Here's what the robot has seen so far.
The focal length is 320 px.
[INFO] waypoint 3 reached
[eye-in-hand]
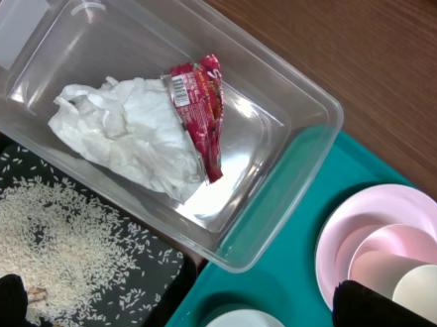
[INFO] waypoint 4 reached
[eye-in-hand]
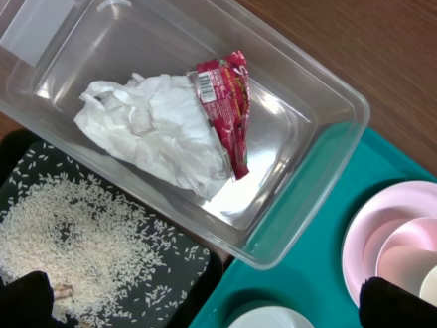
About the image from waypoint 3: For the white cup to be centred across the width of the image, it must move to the left.
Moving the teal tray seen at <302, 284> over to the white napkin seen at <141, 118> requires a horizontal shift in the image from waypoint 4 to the left.
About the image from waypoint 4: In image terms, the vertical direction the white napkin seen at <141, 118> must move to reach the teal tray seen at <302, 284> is down.
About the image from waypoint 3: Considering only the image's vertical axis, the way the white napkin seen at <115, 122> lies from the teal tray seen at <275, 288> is up.
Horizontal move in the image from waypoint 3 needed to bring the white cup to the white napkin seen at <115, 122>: left.
